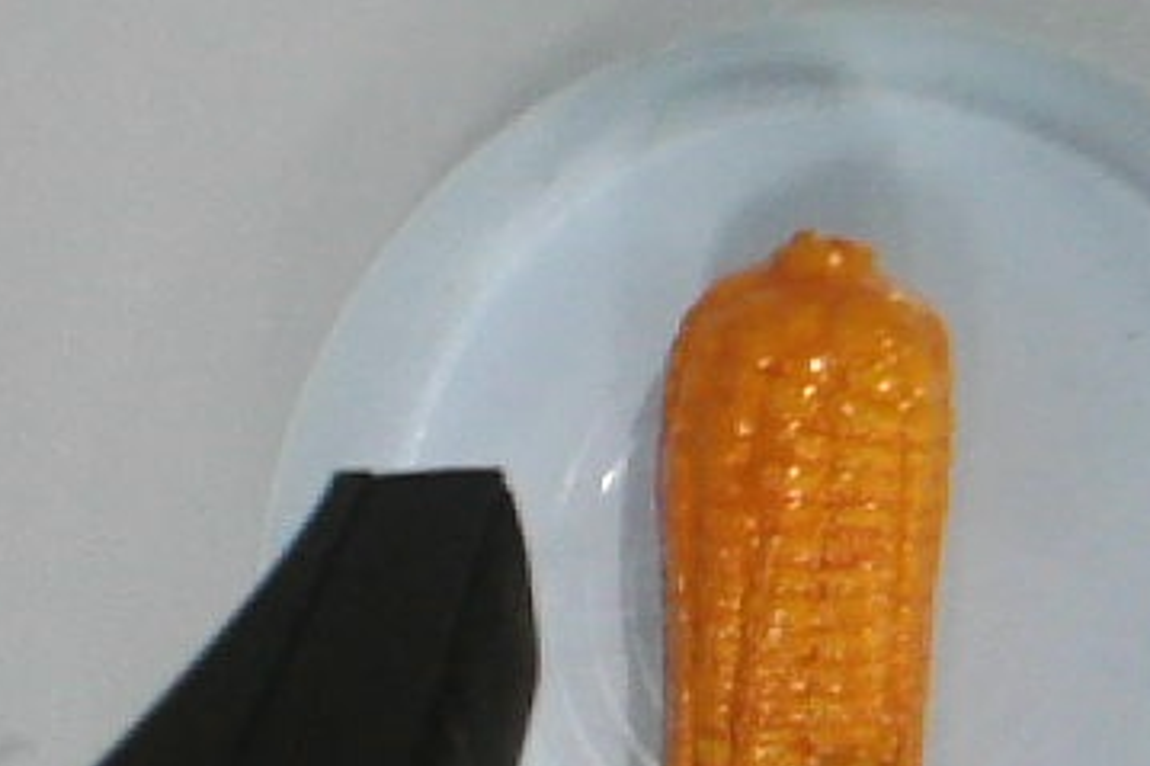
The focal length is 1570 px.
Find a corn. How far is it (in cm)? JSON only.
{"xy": [808, 424], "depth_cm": 21.4}
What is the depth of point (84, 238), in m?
0.26
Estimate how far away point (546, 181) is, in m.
0.25
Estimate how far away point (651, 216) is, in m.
0.26
